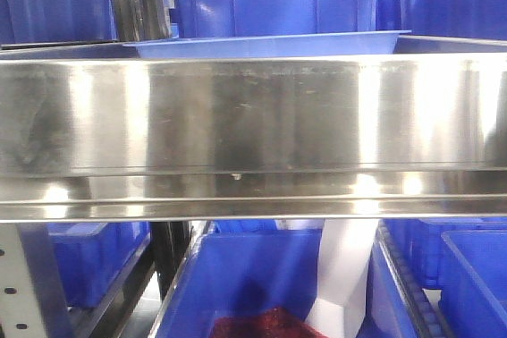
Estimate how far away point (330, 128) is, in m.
0.259
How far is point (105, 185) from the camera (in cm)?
30.0
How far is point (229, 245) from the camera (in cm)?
88.0
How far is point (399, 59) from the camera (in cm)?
25.0
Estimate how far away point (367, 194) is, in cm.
30.1
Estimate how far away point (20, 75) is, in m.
0.252
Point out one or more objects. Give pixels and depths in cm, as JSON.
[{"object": "blue plastic tray", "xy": [345, 44], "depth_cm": 49.0}, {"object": "perforated grey shelf upright", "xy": [31, 288], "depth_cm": 47.1}, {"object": "roller conveyor rail", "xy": [413, 298], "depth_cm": 98.1}, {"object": "stainless steel shelf edge", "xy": [433, 126], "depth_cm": 25.8}]
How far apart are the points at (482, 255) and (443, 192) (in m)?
0.693
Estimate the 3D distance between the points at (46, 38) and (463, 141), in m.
0.733
